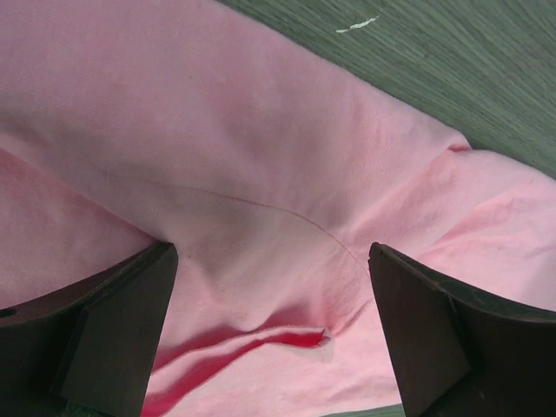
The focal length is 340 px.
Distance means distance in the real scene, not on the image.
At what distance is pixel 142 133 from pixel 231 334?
0.109 metres

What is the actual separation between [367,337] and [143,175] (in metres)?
0.177

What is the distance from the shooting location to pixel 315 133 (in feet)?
0.529

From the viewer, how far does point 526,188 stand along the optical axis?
24.5 centimetres

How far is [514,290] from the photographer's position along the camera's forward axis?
300 millimetres

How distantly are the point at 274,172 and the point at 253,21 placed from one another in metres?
0.063

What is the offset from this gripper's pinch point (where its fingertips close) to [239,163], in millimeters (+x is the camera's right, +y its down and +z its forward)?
(-14, -39, 0)

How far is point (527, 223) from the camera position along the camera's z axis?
0.264 m

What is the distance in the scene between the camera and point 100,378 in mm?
87

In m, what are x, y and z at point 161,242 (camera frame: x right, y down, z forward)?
(-0.049, 0.013, 0.142)

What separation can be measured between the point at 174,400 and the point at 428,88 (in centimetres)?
21.4

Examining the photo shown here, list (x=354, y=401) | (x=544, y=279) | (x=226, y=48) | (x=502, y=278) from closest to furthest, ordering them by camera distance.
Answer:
(x=226, y=48) < (x=354, y=401) < (x=502, y=278) < (x=544, y=279)

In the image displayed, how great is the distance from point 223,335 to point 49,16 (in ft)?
0.491

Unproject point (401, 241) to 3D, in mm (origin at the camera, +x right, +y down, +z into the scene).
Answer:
(73, 18, 203)

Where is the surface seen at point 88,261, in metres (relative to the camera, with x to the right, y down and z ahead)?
(-0.076, 0.020, 0.135)

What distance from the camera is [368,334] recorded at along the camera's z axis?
0.745ft

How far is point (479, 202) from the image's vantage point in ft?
0.744

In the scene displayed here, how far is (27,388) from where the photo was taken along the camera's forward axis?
63mm

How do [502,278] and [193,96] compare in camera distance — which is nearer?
[193,96]

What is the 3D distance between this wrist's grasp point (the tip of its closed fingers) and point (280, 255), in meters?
0.023

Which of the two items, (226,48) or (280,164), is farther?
(280,164)

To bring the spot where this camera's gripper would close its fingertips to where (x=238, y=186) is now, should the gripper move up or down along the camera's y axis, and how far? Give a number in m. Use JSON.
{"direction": "up", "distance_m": 0.029}

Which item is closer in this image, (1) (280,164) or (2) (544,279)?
(1) (280,164)

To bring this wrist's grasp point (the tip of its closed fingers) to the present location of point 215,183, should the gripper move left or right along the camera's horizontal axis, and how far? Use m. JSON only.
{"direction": "left", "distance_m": 0.024}

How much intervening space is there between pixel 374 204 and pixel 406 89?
2.48 inches

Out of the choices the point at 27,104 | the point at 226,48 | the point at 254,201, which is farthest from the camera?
the point at 254,201

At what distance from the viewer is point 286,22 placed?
0.140 metres
